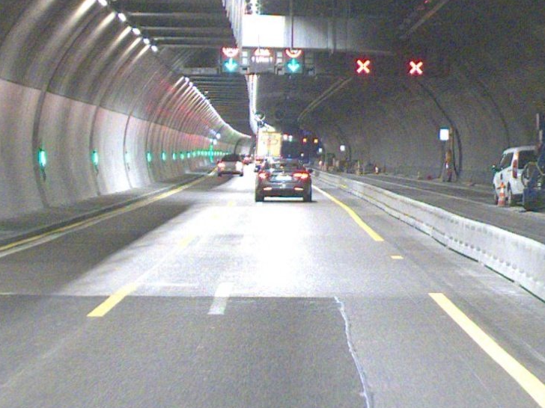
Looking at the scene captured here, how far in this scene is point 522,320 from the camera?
2324 cm

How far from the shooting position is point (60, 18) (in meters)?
56.6

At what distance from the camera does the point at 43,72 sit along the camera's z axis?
5925 cm

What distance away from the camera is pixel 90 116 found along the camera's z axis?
7444 cm

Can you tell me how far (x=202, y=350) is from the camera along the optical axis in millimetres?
19532

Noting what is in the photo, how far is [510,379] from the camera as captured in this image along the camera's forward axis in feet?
56.4

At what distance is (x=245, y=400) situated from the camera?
15642 mm

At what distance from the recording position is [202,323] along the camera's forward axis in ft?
74.0
